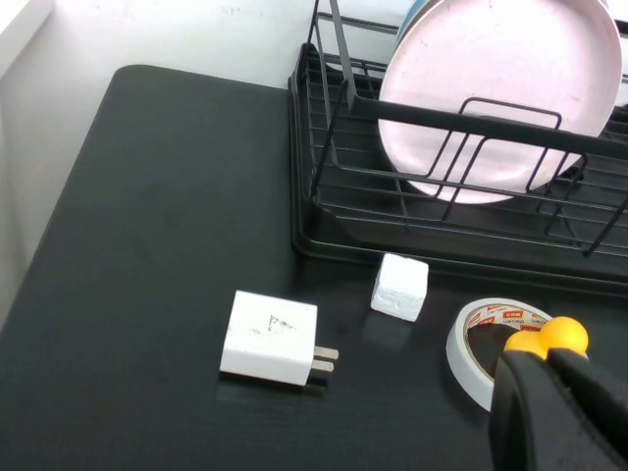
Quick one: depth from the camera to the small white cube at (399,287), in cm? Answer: I'd say 41.4 cm.
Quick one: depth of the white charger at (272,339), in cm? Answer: I'd say 35.8 cm.
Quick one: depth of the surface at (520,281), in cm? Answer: I'd say 47.6 cm.
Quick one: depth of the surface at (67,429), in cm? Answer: I'd say 31.5 cm.
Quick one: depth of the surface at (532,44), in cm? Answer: I'd say 48.5 cm.
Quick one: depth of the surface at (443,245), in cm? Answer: I'd say 46.6 cm.
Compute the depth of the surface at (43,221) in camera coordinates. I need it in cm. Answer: 77.8 cm.
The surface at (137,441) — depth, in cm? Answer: 31.8 cm from the camera.
